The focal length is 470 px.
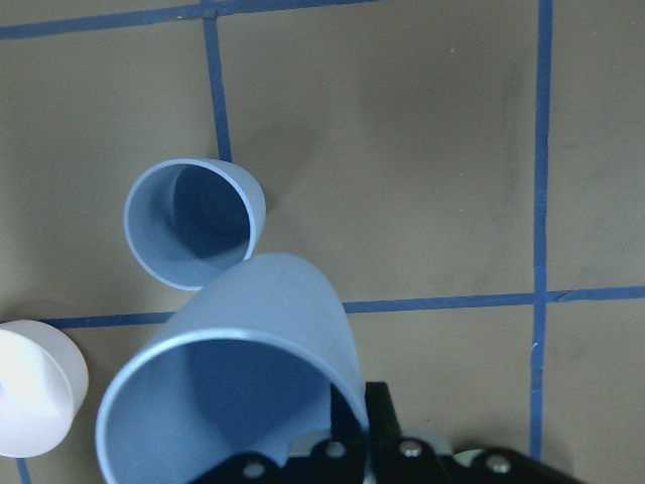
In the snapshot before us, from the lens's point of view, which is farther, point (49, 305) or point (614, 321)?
point (49, 305)

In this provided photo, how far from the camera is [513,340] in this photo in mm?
384

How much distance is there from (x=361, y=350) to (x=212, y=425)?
22.2cm

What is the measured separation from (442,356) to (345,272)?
0.109 meters

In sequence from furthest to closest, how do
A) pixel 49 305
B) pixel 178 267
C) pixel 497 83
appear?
pixel 49 305 > pixel 497 83 > pixel 178 267

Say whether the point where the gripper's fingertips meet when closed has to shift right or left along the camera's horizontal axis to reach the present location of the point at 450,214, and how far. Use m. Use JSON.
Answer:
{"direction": "right", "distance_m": 0.086}

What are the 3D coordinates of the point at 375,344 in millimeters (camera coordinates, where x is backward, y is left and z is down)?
(-392, -43, 84)

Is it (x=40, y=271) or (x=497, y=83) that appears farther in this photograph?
(x=40, y=271)

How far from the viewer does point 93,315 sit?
1.320ft

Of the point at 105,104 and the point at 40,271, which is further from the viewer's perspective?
the point at 40,271

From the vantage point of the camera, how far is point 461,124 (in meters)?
0.346

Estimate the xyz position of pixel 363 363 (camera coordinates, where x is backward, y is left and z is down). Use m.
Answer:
(-0.397, -0.033, 0.102)

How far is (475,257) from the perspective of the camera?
36.9 cm

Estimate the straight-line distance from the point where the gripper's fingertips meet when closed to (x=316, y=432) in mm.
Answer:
36

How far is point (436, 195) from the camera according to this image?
35.9 centimetres

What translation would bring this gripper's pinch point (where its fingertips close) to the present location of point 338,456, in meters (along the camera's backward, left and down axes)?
(0.050, 0.009, -0.008)

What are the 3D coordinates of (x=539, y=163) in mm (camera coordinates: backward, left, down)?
(-349, -161, -60)

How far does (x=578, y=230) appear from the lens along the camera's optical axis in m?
0.360

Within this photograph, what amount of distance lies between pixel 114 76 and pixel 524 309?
1.205 ft

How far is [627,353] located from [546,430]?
0.305 ft

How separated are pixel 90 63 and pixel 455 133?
278 millimetres

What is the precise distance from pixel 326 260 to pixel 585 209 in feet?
0.663

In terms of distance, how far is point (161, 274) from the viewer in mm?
297

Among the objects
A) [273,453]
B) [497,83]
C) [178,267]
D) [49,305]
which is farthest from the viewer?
[49,305]

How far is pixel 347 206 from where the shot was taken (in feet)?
1.198

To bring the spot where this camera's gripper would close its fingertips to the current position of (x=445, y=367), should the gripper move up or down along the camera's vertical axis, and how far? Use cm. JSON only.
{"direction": "down", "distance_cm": 4.6}

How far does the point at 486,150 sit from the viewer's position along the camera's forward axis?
0.349 metres
